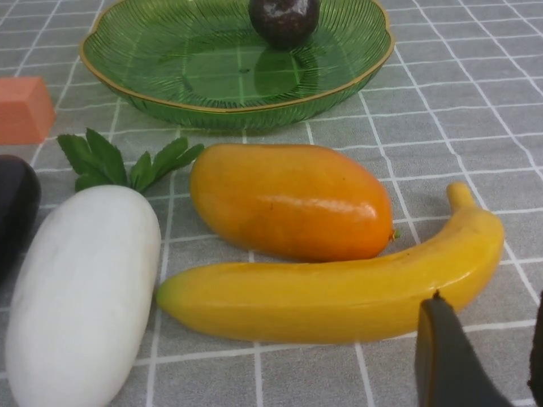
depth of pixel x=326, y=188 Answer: It's about 10.1 inches away.
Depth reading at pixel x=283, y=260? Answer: Roughly 11.3 inches.
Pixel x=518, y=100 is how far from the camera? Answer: 15.9 inches.
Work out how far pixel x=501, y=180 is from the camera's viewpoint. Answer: It's roughly 13.1 inches from the lens.
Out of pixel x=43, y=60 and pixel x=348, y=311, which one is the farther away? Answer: Pixel x=43, y=60 is further away.
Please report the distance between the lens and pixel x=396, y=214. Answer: The depth is 12.3 inches.
